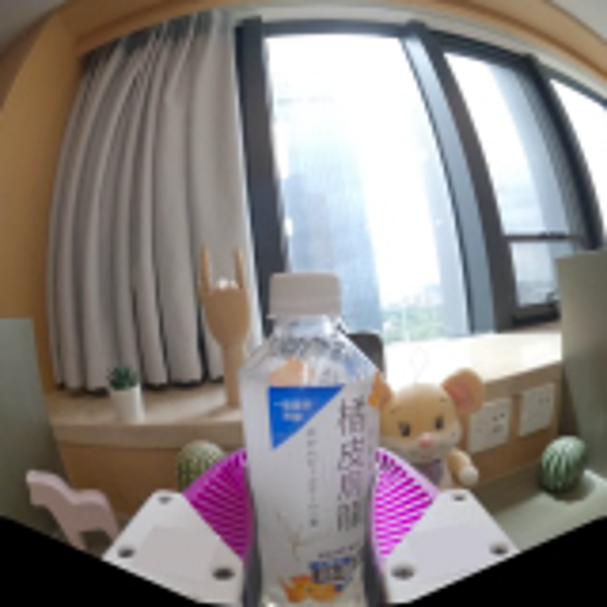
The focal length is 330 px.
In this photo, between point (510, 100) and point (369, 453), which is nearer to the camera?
point (369, 453)

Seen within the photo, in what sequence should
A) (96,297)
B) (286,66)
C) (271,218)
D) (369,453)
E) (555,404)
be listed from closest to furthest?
1. (369,453)
2. (555,404)
3. (96,297)
4. (271,218)
5. (286,66)

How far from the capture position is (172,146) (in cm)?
79.3

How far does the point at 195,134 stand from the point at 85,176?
351 mm

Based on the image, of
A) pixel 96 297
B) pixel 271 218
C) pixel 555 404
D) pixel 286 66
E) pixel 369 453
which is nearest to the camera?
pixel 369 453

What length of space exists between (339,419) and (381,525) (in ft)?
0.122

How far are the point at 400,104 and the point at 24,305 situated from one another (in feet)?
5.003

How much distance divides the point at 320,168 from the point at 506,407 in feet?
3.109

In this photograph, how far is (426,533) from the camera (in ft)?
0.239

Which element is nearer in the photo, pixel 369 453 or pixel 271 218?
pixel 369 453

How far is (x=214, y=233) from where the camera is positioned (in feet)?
2.658

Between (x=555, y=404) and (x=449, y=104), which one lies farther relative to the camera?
(x=449, y=104)

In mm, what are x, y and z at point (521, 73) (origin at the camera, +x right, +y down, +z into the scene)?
(1183, -1268, 1139)

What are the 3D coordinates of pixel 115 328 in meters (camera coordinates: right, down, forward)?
(-0.467, 0.058, 0.731)

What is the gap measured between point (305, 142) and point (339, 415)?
1169mm

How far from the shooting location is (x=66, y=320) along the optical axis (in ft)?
2.251

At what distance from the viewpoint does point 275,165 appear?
995mm

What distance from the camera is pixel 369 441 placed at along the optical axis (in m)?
0.107

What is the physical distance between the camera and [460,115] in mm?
1024

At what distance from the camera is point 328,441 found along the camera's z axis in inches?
3.90

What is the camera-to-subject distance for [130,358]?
2.367 feet

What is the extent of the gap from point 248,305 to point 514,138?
1386 millimetres

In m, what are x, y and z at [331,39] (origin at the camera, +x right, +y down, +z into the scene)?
(0.126, -1.192, 1.131)
